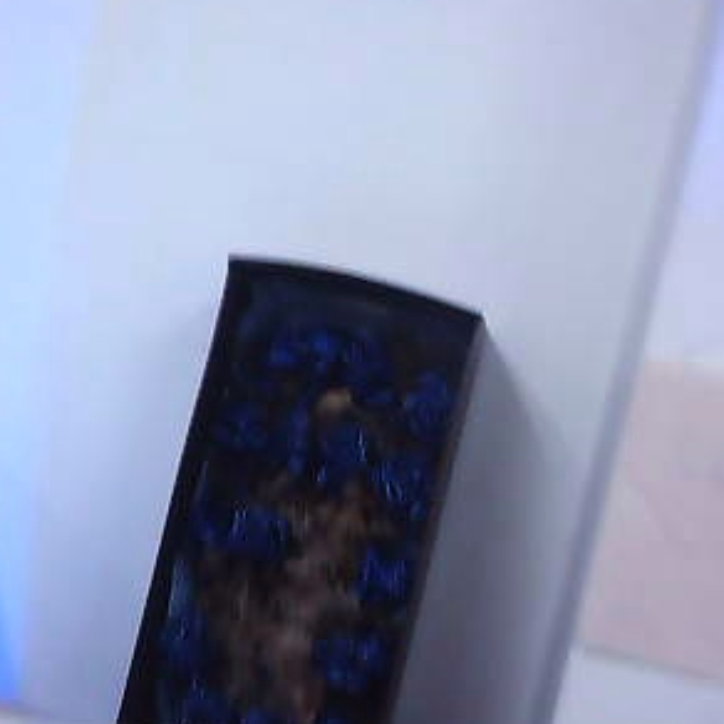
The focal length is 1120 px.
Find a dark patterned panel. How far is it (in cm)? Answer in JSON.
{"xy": [321, 524], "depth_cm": 92.9}
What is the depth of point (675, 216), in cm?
76.4
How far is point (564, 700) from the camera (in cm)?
79.5
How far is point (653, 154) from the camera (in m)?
0.937
